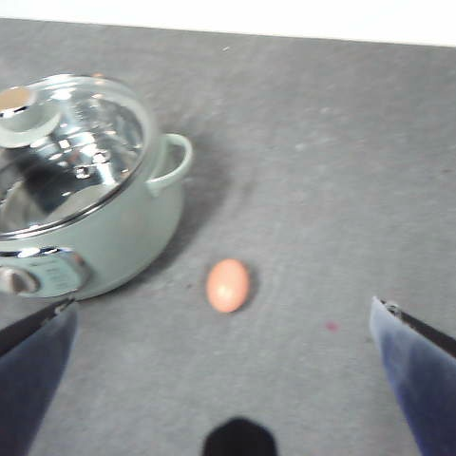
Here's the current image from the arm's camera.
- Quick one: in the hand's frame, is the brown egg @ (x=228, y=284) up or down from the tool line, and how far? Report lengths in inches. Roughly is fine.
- Move 5 in down.
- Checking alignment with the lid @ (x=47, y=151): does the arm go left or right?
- Looks like left.
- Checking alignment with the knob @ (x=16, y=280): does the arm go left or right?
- Looks like left.
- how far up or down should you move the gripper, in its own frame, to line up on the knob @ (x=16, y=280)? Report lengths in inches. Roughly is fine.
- It's 5 in down in the gripper's frame.
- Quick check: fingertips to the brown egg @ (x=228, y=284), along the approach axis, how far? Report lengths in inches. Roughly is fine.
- Approximately 10 in.
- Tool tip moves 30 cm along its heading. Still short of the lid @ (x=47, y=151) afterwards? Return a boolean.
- True
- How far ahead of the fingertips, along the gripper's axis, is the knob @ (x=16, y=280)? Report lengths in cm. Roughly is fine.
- Around 24 cm to go.
